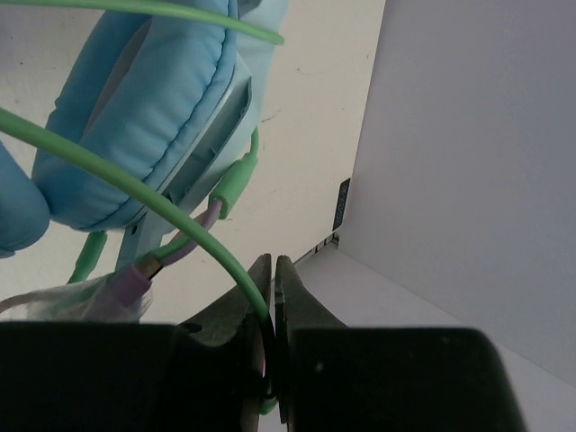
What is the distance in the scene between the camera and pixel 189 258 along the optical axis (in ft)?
1.333

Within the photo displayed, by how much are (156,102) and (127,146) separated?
0.054ft

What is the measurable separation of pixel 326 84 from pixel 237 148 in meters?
0.366

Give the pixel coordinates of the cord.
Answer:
(135, 191)

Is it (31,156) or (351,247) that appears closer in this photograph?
(31,156)

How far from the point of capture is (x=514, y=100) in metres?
0.436

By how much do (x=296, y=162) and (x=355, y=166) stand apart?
0.184 meters

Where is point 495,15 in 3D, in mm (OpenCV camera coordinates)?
(246, -244, 413)

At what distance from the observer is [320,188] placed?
572mm

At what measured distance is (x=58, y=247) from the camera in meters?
0.282

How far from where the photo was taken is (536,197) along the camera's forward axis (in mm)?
465

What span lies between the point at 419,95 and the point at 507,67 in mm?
112

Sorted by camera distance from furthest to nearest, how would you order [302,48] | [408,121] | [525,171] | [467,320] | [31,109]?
1. [467,320]
2. [408,121]
3. [525,171]
4. [302,48]
5. [31,109]

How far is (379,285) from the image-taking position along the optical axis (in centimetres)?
68.0

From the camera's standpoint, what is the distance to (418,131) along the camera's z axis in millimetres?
532

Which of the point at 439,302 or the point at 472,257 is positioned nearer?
the point at 472,257

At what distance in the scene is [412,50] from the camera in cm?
48.9

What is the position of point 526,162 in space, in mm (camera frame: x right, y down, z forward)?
(312, -77, 456)
